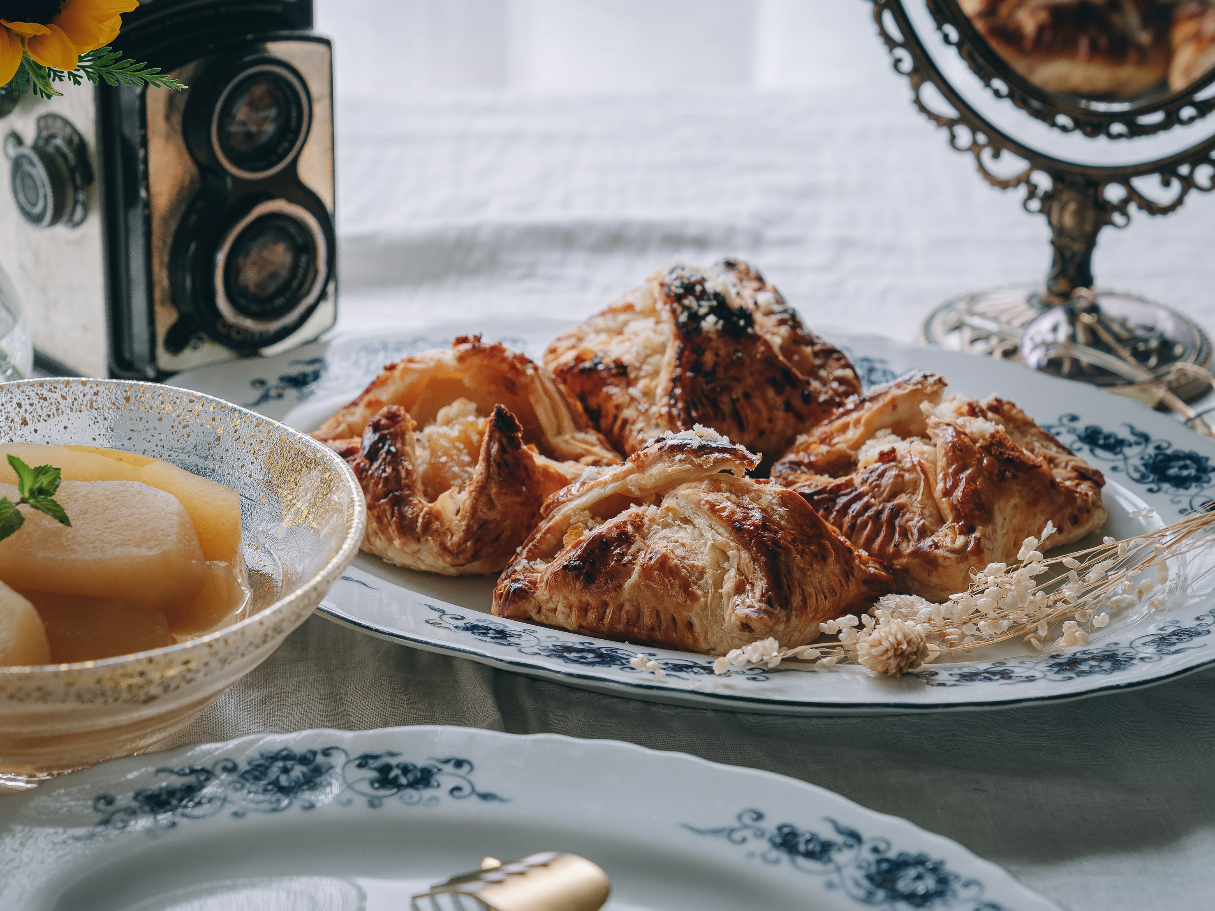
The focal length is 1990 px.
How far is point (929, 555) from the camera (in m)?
0.493
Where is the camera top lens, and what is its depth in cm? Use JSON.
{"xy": [260, 120], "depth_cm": 60.1}
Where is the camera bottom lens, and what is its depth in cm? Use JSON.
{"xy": [270, 267], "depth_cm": 62.4}
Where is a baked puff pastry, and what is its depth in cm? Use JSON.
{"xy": [685, 554], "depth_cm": 47.3}
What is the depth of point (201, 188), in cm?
59.5
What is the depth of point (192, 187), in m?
0.596
